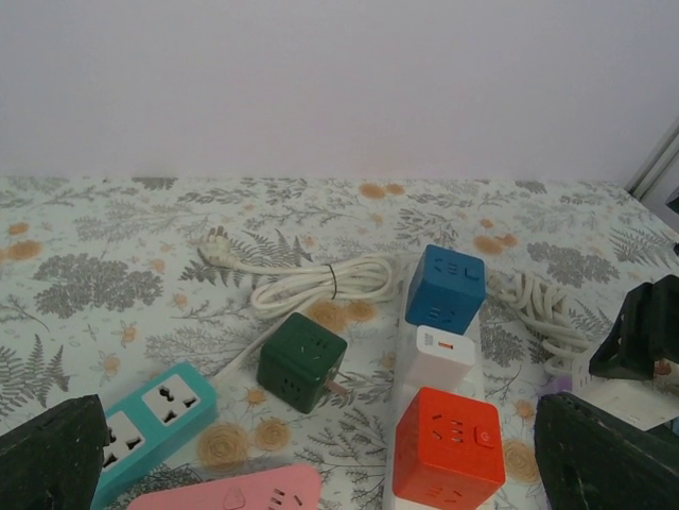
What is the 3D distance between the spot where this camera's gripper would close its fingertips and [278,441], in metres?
0.31

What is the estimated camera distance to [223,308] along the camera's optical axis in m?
0.47

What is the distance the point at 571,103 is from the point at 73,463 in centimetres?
80.4

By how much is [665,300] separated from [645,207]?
0.67 m

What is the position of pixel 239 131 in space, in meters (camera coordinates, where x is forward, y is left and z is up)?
(0.599, 0.134, 0.164)

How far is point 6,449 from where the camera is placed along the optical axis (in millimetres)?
66

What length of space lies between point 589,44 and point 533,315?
401 mm

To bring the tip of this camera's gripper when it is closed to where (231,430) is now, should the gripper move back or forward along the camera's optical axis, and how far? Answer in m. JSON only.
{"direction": "forward", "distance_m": 0.282}

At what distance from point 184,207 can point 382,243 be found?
260 mm

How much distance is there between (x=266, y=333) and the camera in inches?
17.85

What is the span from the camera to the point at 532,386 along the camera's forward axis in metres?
0.48

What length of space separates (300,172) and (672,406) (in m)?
0.50

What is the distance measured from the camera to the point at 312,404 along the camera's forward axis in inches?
15.31

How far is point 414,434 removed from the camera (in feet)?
1.05

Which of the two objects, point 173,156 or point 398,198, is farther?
point 398,198

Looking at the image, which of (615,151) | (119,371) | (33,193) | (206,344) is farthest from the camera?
(615,151)

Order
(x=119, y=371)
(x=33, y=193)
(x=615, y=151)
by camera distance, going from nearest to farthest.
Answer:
(x=119, y=371), (x=33, y=193), (x=615, y=151)

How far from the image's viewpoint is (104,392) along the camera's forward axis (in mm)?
375

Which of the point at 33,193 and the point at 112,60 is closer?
the point at 112,60

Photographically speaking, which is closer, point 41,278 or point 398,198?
point 41,278

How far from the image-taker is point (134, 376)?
392 mm

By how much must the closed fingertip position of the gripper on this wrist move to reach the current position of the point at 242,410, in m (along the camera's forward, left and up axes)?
(0.296, 0.080, -0.100)

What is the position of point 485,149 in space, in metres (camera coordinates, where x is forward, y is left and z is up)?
(0.741, -0.229, 0.167)

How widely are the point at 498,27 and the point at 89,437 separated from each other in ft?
2.15

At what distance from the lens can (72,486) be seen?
8.1 centimetres

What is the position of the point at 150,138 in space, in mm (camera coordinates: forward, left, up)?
(572, 244, 149)

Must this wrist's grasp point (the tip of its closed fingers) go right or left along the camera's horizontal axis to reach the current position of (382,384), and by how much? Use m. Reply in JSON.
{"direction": "right", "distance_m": 0.045}
